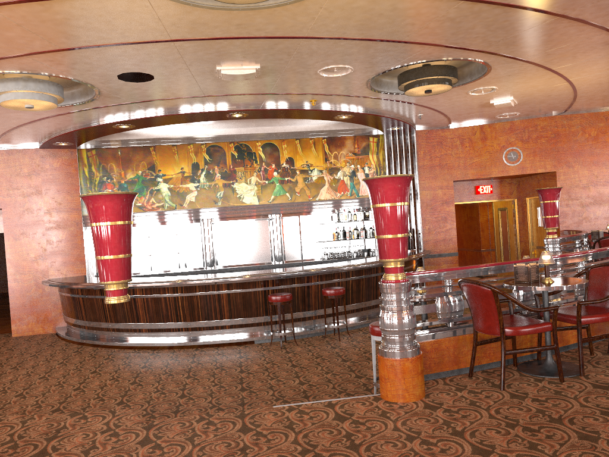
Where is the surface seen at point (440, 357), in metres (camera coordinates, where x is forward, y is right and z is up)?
(4.28, 1.10, -0.99)

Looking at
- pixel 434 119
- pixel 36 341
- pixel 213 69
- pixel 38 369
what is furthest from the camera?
pixel 434 119

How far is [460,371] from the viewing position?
4.34 meters

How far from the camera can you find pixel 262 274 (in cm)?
785

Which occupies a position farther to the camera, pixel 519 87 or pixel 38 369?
pixel 519 87

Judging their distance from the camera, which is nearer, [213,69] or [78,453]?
[78,453]

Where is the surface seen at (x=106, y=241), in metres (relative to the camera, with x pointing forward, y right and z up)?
(3.56, -1.33, -0.04)

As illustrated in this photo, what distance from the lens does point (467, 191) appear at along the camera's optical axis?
11721 millimetres

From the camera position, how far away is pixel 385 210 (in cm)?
378

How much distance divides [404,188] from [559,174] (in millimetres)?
8100

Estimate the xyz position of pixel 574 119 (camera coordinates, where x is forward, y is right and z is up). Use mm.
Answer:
(10483, 5361, 2315)

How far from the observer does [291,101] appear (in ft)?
26.2

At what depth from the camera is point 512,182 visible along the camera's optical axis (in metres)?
11.9

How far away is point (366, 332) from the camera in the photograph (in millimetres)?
8137

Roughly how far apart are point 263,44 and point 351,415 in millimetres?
3767

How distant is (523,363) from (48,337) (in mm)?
8406

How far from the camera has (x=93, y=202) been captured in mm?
3528

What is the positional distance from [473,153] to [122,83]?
7.39m

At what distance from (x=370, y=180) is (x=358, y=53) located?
271 cm

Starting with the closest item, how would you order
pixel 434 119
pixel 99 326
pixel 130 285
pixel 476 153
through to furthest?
pixel 130 285 < pixel 99 326 < pixel 434 119 < pixel 476 153

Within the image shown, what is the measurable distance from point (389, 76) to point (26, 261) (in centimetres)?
751

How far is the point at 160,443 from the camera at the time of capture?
3346mm

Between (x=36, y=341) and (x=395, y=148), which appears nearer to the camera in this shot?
(x=36, y=341)
